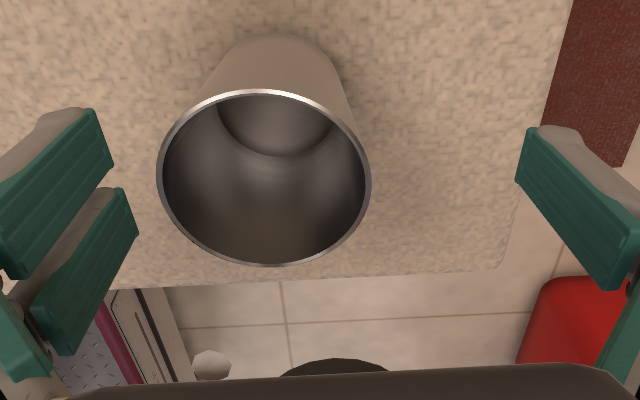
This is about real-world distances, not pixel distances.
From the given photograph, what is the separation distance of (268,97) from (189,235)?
78 millimetres

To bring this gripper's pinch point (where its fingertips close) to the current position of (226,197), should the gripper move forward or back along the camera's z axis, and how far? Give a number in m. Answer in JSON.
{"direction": "forward", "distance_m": 0.049}

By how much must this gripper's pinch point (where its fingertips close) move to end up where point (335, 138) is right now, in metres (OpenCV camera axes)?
(0.007, -0.017, 0.067)

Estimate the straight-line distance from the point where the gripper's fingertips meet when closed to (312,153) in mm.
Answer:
80

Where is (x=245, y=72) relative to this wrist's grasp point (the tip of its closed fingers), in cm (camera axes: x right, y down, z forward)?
(-2.3, -3.0, 0.6)

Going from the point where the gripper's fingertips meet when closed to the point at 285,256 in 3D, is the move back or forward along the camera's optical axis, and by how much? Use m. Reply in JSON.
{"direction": "forward", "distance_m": 0.033}

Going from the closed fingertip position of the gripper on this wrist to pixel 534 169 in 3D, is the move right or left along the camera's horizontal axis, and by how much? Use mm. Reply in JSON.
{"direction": "right", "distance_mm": 60}

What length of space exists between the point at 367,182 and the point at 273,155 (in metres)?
0.086

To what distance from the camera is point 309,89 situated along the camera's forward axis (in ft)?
0.439

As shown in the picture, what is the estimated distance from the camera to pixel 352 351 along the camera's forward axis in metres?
1.110

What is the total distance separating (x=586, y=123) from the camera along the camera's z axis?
74.7 centimetres

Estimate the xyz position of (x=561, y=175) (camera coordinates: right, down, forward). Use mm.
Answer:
(61, -6, 110)

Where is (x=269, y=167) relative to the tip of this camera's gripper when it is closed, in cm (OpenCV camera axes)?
(-2.4, -0.5, 7.8)

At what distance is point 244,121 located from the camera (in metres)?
0.207

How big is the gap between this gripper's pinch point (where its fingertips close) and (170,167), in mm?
52

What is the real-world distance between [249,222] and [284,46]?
0.071 m

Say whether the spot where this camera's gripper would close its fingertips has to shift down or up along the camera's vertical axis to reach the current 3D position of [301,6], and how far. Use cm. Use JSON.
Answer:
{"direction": "up", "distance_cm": 7.1}

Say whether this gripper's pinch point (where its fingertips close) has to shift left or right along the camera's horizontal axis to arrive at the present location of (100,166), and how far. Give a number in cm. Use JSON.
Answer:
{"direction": "left", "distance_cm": 6.0}

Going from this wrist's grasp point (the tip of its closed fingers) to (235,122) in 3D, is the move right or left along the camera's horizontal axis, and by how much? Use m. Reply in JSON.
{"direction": "left", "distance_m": 0.040}

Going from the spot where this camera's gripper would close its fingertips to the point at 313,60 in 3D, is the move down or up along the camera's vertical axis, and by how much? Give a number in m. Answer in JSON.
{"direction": "up", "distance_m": 0.042}
